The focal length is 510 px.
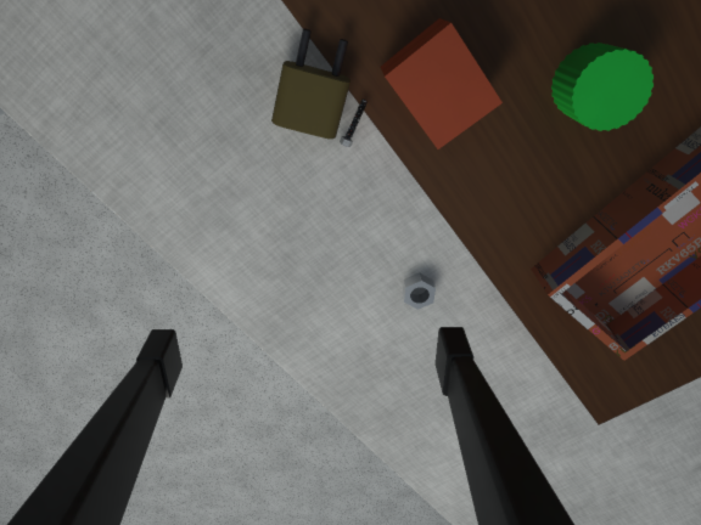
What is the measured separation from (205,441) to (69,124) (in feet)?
3.748

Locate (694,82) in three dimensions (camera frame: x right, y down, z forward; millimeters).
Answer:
(184, -97, 276)

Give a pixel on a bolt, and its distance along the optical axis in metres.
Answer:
(353, 124), 0.278 metres

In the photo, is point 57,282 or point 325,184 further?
point 57,282

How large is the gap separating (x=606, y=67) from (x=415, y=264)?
0.493 ft

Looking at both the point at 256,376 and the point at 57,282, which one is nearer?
the point at 57,282

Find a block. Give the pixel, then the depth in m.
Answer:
[441,83], 0.244 m

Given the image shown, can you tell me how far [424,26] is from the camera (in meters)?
0.259

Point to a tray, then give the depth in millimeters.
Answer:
[652,259], 327 millimeters

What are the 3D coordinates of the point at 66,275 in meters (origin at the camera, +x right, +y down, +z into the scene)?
(-0.581, 0.026, 1.029)

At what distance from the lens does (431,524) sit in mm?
1451

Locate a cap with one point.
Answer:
(603,85)

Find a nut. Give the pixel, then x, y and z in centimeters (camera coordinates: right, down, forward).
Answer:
(419, 298), at (4.5, 2.3, 33.7)

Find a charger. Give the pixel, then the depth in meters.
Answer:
(312,94), 0.257 meters

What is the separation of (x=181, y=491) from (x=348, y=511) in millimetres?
453

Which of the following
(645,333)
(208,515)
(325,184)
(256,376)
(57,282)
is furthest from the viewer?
(208,515)

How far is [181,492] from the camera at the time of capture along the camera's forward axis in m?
1.367

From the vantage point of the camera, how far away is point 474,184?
302mm

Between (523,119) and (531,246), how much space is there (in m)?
0.081

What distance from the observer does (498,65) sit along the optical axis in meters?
0.269

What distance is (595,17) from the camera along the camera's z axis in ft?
0.851

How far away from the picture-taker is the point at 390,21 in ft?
0.845

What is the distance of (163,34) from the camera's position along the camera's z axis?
0.259m
